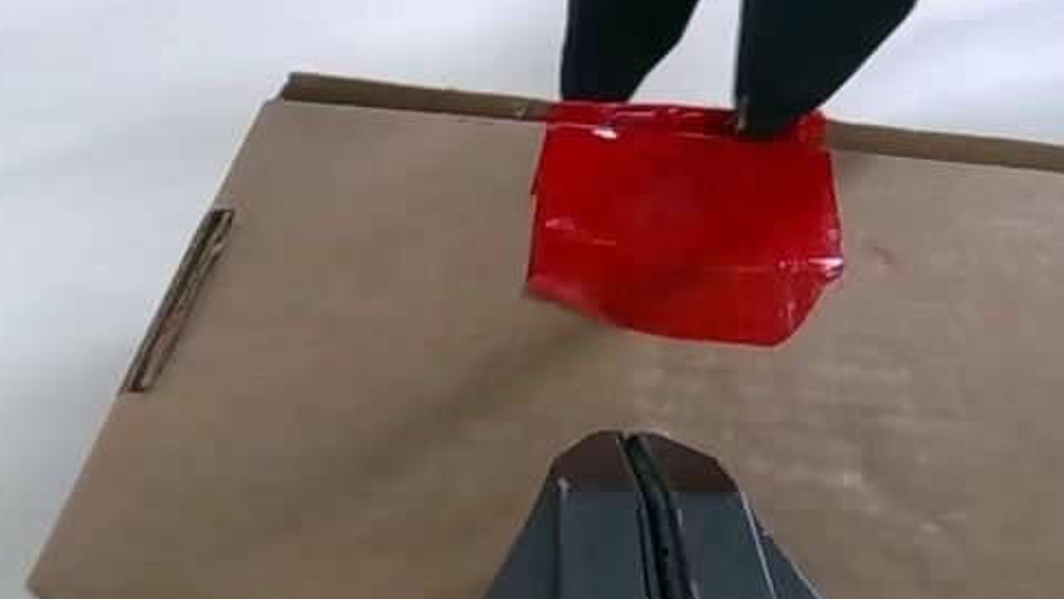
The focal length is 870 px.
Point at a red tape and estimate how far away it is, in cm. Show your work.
Location: (682, 228)
Opposite edges: (535, 216), (838, 232)
Span in pixels = √((838 − 535)² + (232 − 216)²) = 303 px
Real span ≈ 4.5 cm
Distance from the camera = focal length × real span ÷ span in pixels = 870 × 4.5 ÷ 303 = 12.9 cm
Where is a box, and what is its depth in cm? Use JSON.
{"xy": [979, 449], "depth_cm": 10.6}
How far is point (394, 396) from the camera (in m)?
0.112
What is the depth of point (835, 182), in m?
0.132
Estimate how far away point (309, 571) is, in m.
0.097
